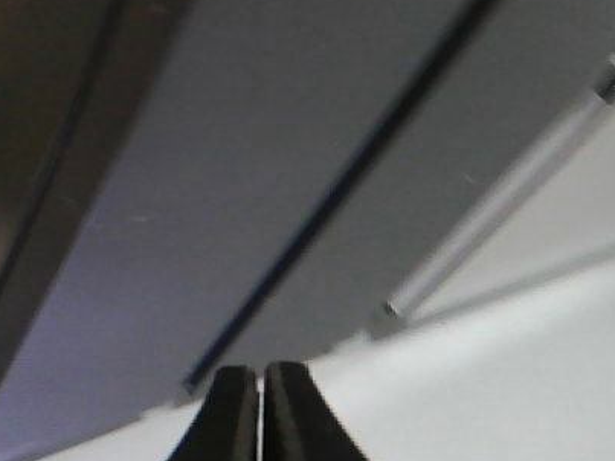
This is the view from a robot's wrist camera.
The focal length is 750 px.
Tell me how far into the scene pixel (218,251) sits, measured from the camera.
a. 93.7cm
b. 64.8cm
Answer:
a.
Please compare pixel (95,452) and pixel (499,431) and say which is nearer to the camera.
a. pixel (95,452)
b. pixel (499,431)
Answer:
a.
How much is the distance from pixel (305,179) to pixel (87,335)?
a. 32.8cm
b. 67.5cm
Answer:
a.
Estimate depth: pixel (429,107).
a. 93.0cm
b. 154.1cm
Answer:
a.
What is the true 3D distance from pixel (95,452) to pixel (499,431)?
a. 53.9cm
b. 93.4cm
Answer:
b.
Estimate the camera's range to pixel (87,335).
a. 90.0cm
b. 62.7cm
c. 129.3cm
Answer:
a.
